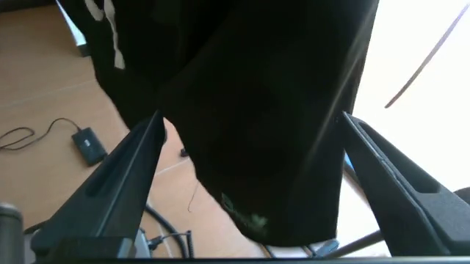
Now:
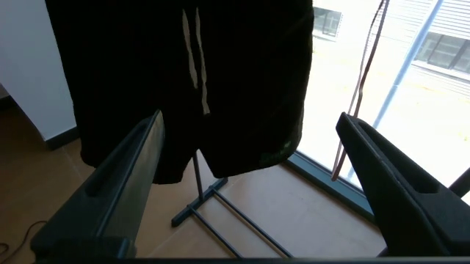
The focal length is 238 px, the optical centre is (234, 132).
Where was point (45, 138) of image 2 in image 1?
[77, 43]
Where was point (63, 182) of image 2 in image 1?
[88, 89]
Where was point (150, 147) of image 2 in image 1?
on the gripper
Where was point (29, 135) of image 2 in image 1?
[63, 37]
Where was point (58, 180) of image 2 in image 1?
[83, 86]
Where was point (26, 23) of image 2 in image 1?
out of view
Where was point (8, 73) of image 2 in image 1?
out of view
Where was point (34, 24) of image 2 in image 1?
out of view
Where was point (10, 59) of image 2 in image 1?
out of view
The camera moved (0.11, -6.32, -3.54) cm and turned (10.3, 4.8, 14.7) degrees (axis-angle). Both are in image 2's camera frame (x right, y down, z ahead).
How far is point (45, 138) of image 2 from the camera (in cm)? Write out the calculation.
Same point in image 1: (77, 43)
Lens distortion: small
Without the rotation = (77, 43) rotated by (-10.3, -4.8, -14.7) degrees = (40, 130)
Parallax in y = 130 - 138 = -8 px, too small to triangulate
Depth: about 164.3 cm
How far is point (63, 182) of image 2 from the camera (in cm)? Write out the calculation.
Same point in image 1: (88, 89)
Lens distortion: small
Without the rotation = (88, 89) rotated by (-10.3, -4.8, -14.7) degrees = (58, 174)
Parallax in y = 174 - 182 = -8 px, too small to triangulate
Depth: about 146.1 cm
